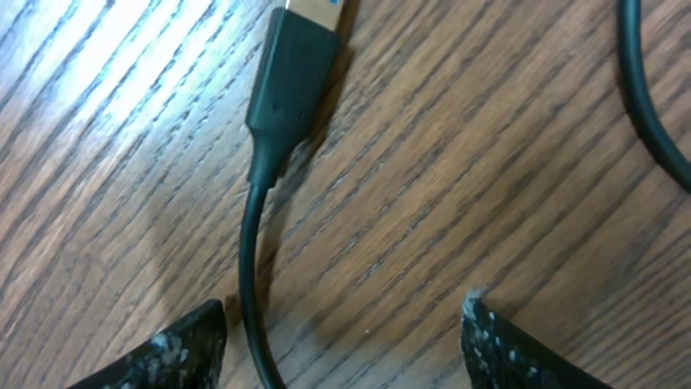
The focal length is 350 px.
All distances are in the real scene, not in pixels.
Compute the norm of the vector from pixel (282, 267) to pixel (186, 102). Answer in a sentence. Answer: It comes to 4.8 cm.
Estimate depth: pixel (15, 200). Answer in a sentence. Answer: The depth is 9.2 cm.
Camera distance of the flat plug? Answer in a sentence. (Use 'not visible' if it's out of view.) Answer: The depth is 7.5 cm.
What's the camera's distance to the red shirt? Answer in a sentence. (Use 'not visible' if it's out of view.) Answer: not visible
